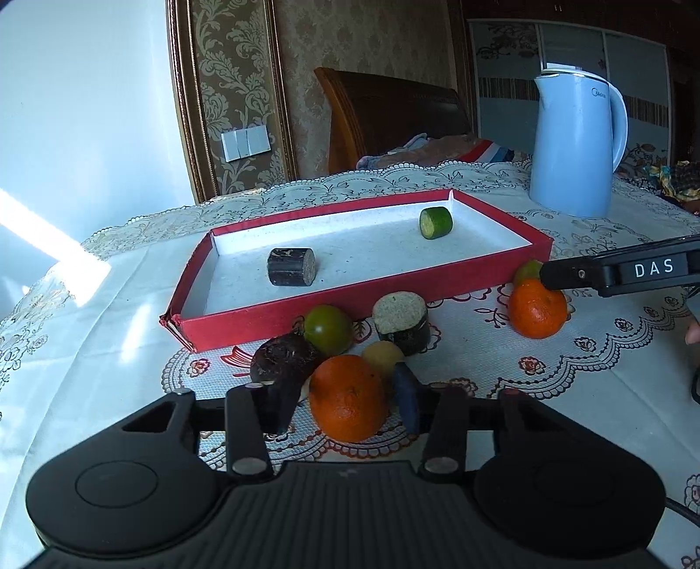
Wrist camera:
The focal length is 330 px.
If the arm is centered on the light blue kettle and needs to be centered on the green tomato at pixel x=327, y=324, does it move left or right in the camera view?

left

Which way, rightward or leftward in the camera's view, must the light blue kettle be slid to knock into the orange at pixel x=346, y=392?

leftward

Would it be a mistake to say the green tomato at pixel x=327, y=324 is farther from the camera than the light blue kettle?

yes

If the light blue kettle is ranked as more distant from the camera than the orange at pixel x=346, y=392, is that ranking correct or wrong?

correct

